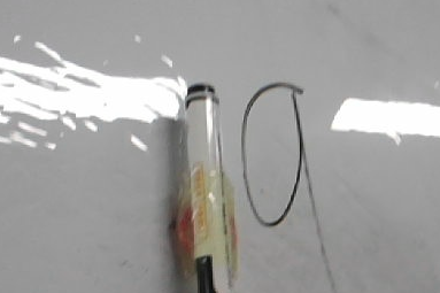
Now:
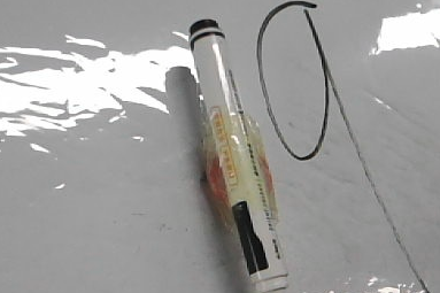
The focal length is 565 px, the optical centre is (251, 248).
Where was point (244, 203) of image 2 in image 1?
[208, 258]
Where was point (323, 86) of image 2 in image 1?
[297, 163]
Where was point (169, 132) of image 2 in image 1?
[147, 175]
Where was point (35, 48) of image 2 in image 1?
[34, 70]
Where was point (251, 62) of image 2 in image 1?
[234, 125]
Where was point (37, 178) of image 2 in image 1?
[10, 193]
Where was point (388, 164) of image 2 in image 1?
[342, 243]
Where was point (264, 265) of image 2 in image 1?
out of view
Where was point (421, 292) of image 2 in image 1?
out of view
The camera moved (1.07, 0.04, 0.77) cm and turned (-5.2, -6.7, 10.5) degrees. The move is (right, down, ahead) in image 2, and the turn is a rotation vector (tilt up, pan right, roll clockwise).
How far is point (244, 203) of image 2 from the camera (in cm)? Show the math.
Same point in image 1: (208, 258)
Lens distortion: small
Corrected for the turn = (208, 258) rotated by (5.2, 6.7, -10.5) degrees = (272, 209)
Disparity in x = 272 - 244 = 28 px
Pixels from centre = 272 - 251 = 21 px
Depth = (focal length × move right - pixels from centre × move ahead) / disparity = (565 × 1.07 - 21 × 0.77) / 28 = (604.55 - 16.17) / 28 = 588.38 / 28 = 21.0 cm
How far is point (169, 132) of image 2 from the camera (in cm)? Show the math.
Same point in image 1: (147, 175)
Lens distortion: small
Corrected for the turn = (147, 175) rotated by (5.2, 6.7, -10.5) degrees = (197, 138)
Disparity in x = 197 - 169 = 28 px
Pixels from centre = 197 - 251 = -54 px
Depth = (focal length × move right - pixels from centre × move ahead) / disparity = (565 × 1.07 - (-54) × 0.77) / 28 = (604.55 - (-41.58)) / 28 = 646.13 / 28 = 23.1 cm
